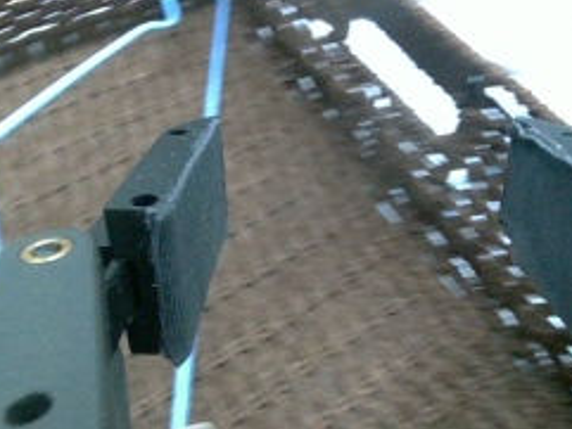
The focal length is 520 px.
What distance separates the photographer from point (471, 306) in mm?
255

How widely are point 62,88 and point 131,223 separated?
272 mm

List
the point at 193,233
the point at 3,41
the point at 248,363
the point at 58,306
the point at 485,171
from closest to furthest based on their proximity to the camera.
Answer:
the point at 58,306, the point at 193,233, the point at 485,171, the point at 248,363, the point at 3,41

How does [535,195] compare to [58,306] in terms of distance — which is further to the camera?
[535,195]

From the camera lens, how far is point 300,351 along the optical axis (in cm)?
24.1

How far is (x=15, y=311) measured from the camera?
0.07m

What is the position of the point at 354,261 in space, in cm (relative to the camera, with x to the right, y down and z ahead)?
(3.6, 2.5, 26.6)

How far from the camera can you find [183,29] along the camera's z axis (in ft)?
1.15

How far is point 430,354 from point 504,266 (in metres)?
0.06

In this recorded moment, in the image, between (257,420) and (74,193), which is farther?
(74,193)

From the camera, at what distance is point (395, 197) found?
0.935 feet

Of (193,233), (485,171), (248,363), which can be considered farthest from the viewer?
(248,363)

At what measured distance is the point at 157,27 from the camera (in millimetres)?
349

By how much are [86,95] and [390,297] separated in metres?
0.21

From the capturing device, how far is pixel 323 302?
254mm

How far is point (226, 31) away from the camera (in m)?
0.35

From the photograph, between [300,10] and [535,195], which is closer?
[535,195]

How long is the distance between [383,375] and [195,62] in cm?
22.4

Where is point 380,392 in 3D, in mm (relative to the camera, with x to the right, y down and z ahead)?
(43, 81, 233)

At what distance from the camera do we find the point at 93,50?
336mm

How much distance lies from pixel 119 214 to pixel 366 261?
0.20 meters

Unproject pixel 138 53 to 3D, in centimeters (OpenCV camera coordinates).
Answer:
(-9.3, -10.4, 33.7)

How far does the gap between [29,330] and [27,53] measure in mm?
318
